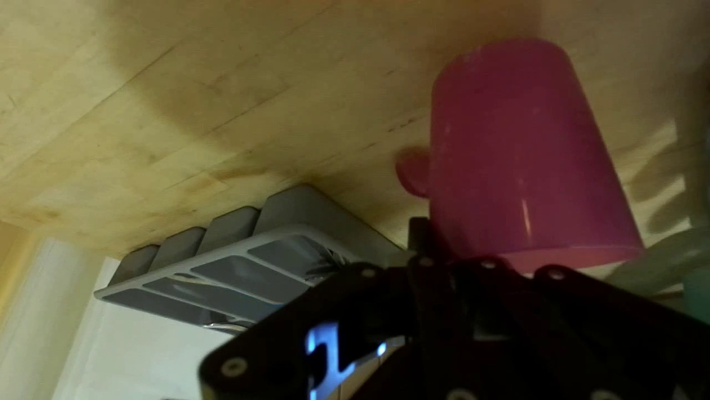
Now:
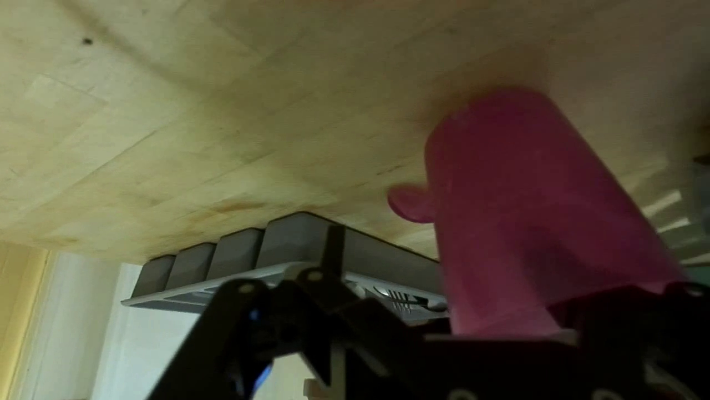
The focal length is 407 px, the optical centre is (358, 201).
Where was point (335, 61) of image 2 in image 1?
out of view
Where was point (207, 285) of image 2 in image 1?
[195, 262]
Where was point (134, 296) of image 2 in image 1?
[111, 285]
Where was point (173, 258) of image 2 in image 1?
[157, 247]
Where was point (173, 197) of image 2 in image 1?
[173, 152]
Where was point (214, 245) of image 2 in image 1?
[204, 230]
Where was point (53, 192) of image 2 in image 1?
[48, 135]
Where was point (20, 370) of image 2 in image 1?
out of view
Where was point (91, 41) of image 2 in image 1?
out of view
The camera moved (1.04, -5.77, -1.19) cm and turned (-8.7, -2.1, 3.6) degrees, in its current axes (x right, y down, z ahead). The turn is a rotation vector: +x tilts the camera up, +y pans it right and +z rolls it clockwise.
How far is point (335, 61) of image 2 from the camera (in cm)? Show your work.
In image 1: out of view, so can't triangulate
Depth ~ 13.9 cm
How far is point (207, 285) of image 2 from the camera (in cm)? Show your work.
In image 1: (195, 262)
Lens distortion: small
Without the rotation = (195, 262) rotated by (8.7, 2.1, -3.6) degrees = (216, 209)
Shift in y = 209 - 285 = -76 px
Pixels from centre = 209 - 201 = 8 px
Depth = (focal length * move down - pixels from centre * move ahead) / shift = (407 * (-5.77) - 8 * (-1.19)) / (-76) = (-2348.39 - (-9.52)) / (-76) = -2338.87 / (-76) = 30.8 cm
